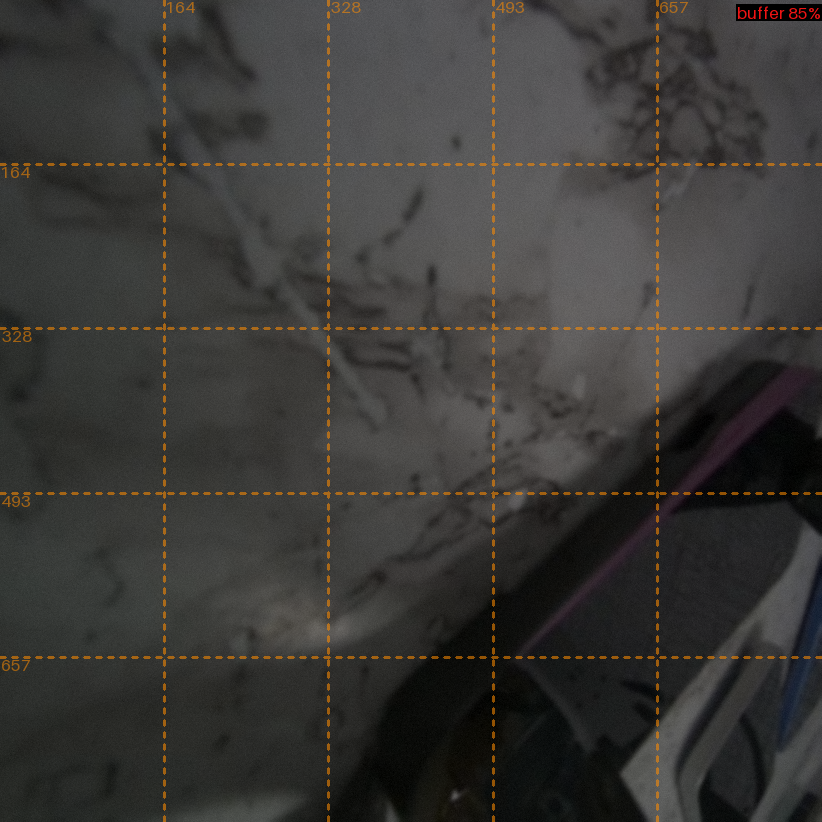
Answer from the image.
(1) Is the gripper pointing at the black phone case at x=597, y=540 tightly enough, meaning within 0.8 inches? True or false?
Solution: False
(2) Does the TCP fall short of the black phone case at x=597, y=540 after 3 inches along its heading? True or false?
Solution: False
